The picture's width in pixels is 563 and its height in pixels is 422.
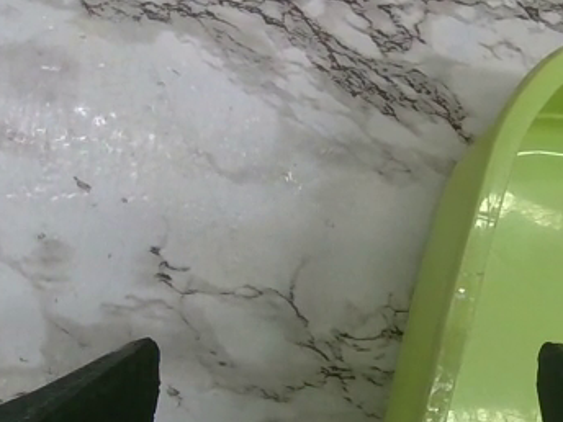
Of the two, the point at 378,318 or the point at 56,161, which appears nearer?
the point at 56,161

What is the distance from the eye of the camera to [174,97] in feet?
0.80

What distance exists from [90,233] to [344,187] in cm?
9.5

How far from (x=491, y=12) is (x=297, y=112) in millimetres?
95

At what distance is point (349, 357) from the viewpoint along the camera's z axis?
0.26 meters

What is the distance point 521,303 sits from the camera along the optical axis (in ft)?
0.87

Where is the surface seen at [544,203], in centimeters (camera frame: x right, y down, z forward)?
(11.4, -0.4, 26.8)

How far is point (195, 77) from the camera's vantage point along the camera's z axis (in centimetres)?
24.4

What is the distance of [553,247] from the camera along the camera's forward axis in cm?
26.8

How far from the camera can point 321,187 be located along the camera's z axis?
254 mm

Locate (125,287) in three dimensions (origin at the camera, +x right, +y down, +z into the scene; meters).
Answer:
(-0.055, 0.028, 0.239)

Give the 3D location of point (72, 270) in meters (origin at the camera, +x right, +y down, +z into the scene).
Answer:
(-0.072, 0.021, 0.236)

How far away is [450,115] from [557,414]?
16.5 cm

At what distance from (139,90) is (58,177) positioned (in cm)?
4.1

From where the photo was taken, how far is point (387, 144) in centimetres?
25.9

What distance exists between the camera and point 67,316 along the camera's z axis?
23.6cm

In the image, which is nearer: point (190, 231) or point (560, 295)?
point (190, 231)

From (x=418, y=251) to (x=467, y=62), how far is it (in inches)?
3.19

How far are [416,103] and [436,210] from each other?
0.145ft

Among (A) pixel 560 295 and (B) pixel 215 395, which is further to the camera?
(A) pixel 560 295

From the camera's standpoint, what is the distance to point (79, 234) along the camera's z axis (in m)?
0.24
